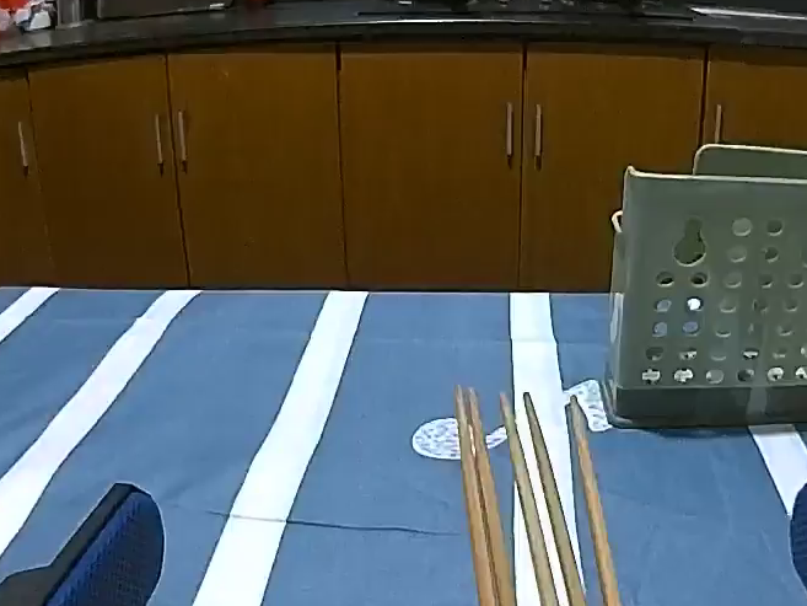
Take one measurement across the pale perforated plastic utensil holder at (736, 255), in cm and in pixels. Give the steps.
Real size ≈ 15.9 cm
Opposite edges: (736, 424), (746, 147)
Apparent size = sqrt((746 - 736)^2 + (424 - 147)^2) = 277 px
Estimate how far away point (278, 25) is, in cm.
150.5
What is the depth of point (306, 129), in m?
1.57
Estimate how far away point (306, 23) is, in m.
1.50
